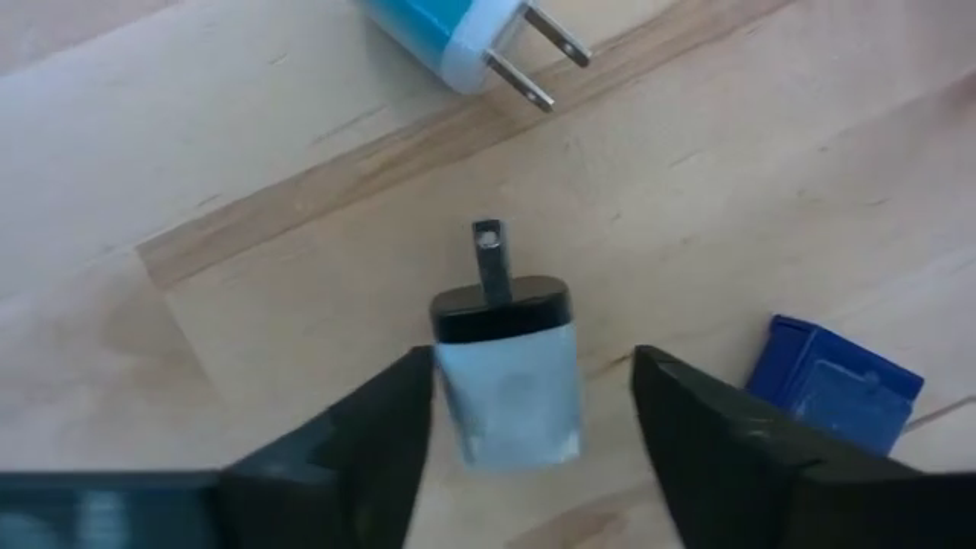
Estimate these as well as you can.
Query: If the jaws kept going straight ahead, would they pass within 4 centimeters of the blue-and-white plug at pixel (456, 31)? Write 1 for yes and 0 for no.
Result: 0
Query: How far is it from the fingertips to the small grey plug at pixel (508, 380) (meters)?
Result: 0.016 meters
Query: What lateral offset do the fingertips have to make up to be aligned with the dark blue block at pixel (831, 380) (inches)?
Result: 2.8 inches to the right
